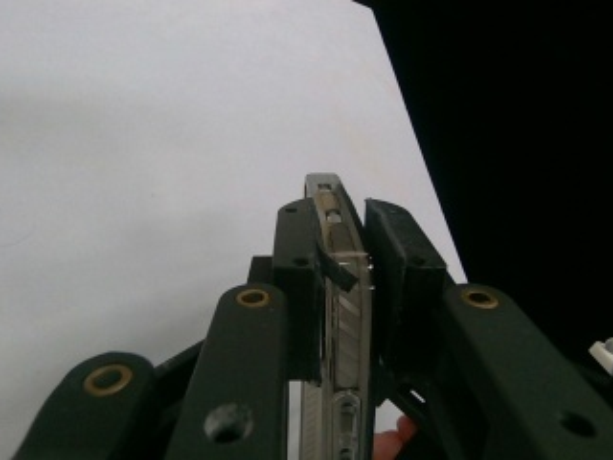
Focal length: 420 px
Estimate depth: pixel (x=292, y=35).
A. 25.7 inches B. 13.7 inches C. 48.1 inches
B. 13.7 inches
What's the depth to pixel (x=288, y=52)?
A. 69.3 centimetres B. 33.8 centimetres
B. 33.8 centimetres
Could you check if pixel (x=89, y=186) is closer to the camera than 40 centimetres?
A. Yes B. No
A. Yes
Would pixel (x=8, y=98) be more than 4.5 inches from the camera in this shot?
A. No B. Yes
B. Yes
